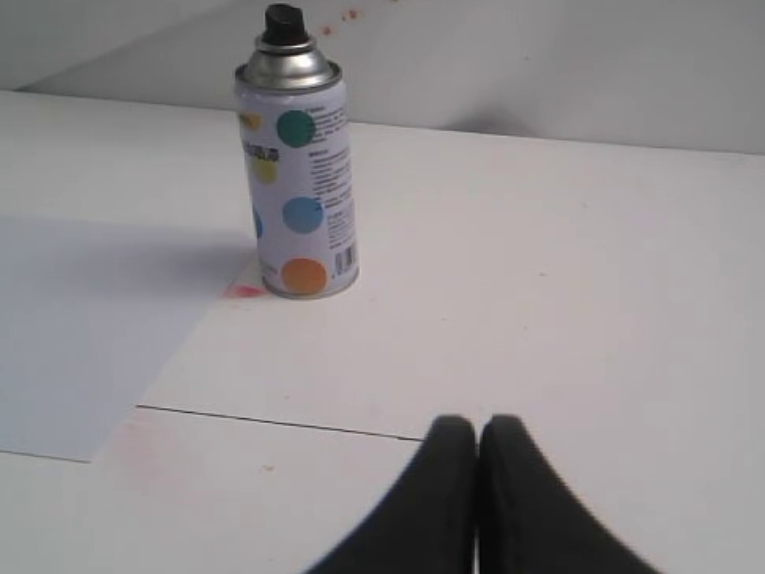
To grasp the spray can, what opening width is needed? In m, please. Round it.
0.06 m
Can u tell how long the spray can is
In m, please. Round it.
0.17 m
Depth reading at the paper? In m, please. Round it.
0.47 m
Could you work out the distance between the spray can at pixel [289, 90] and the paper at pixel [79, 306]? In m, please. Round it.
0.19 m
